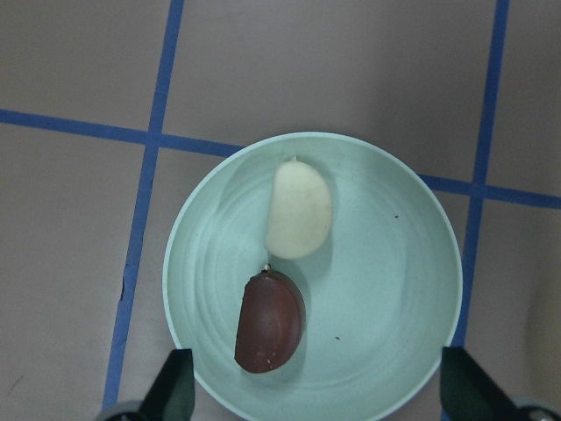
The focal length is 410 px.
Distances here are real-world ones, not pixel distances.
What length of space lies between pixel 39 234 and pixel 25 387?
0.11 metres

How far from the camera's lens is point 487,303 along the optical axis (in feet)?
0.97

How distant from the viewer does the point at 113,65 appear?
11.73 inches

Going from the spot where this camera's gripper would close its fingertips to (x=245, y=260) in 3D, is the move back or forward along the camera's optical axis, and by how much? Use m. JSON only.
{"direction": "forward", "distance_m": 0.131}

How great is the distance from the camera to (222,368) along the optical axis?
280mm

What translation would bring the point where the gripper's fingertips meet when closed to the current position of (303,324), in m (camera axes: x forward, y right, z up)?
(0.130, 0.002, -0.023)

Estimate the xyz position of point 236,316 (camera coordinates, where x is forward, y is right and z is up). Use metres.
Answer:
(0.290, -0.034, -0.076)

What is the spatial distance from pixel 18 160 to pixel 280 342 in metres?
0.23

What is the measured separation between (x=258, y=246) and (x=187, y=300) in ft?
0.20

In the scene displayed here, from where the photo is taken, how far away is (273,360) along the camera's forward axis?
253 millimetres

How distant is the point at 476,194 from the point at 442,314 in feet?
0.30

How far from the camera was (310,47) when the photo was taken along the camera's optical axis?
0.30 metres

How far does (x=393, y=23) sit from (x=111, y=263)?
27.2cm

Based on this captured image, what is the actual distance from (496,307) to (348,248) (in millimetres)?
117

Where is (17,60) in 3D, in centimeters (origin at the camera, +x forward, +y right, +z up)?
(29.7, -19.6, 11.0)

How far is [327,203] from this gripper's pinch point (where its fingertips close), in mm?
121

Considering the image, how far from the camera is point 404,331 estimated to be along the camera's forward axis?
288 millimetres

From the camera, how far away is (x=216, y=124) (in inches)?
11.70

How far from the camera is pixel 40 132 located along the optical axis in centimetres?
29.6

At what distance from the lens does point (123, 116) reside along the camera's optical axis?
0.973ft

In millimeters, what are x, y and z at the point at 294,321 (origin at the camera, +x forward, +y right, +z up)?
(258, 7, -71)

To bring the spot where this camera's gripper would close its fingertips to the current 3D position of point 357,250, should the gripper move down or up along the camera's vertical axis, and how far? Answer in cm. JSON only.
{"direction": "up", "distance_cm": 2.9}
